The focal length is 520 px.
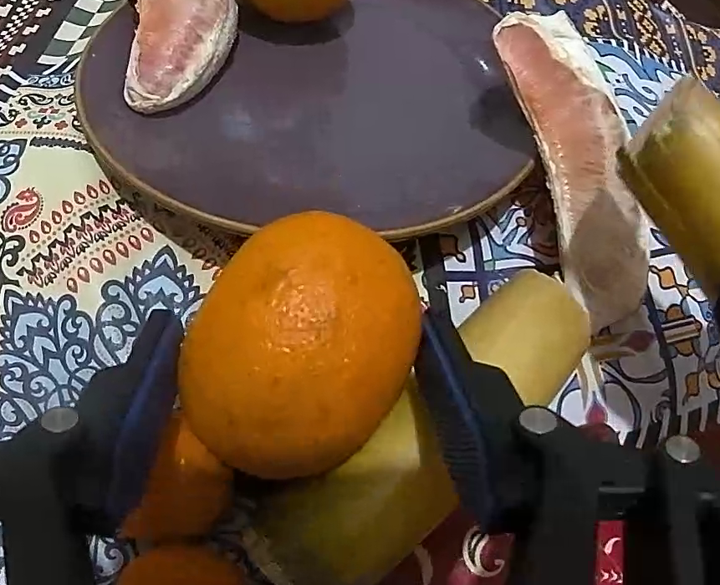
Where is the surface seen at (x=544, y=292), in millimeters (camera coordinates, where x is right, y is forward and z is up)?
(54, 145, -2)

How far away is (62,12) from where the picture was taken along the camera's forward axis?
0.197m

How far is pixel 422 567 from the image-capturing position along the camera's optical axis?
12.8 cm

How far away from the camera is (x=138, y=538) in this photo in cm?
11.0

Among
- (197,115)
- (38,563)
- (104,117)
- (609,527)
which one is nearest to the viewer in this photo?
(38,563)

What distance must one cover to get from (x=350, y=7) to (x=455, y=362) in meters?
0.193

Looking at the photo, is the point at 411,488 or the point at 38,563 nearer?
the point at 38,563

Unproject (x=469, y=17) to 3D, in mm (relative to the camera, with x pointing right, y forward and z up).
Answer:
(56, 219, 129)

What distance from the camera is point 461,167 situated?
0.577 ft

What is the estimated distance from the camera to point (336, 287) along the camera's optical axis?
9.9cm

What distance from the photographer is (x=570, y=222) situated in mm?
156

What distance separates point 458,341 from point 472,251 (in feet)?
0.247

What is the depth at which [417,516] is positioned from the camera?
11.6 cm

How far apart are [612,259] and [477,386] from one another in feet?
0.315

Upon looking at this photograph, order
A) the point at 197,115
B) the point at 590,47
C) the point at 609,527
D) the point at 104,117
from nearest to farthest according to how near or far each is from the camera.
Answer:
1. the point at 609,527
2. the point at 104,117
3. the point at 197,115
4. the point at 590,47

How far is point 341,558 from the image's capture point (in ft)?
0.353

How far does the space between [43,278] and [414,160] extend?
0.439 ft

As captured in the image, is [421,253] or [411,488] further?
[421,253]

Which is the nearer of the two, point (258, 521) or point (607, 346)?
point (258, 521)

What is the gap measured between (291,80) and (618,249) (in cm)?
14.3

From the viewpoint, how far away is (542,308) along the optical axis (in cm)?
14.2

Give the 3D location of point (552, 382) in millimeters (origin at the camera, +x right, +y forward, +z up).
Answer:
(54, 138, -27)

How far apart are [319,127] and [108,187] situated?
0.267 feet
